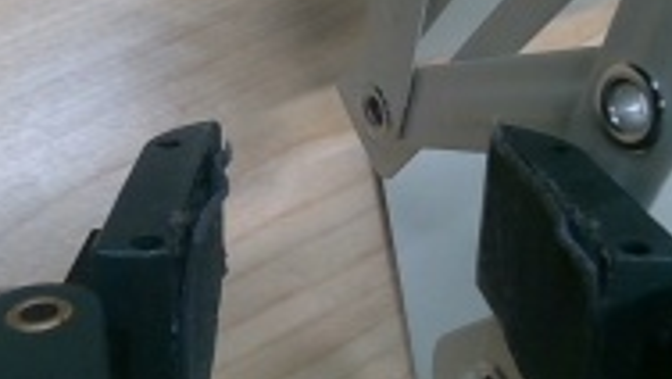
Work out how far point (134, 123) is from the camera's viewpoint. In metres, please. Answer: Point (134, 123) sits about 0.166 metres away.
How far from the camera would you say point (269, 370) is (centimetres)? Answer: Looks like 15.9 centimetres.
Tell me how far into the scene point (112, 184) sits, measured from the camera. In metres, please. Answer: 0.160 metres, roughly.
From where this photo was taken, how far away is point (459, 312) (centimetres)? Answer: About 17.7 centimetres.
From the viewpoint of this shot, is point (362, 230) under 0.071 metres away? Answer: no
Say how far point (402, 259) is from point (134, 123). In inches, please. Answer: It's about 2.6 inches.
